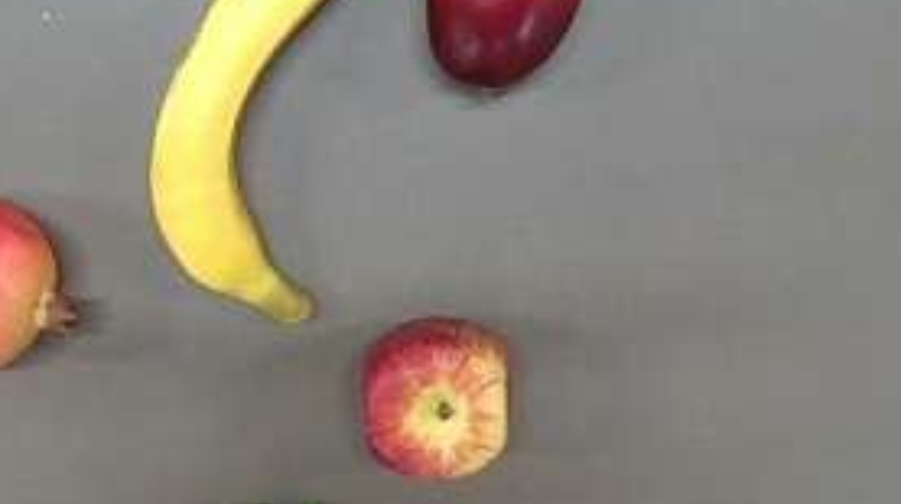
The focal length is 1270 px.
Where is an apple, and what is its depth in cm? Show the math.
Position in the image: (434, 369)
Edges: (435, 317), (435, 476)
Span in pixels = 476 - 317 = 159 px
Physical span ≈ 6.8 cm
Depth = focal length * physical span / span in pixels = 1270 * 6.8 / 159 = 54.3 cm
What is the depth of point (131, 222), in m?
0.57
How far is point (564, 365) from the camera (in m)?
0.59
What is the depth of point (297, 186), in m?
0.57
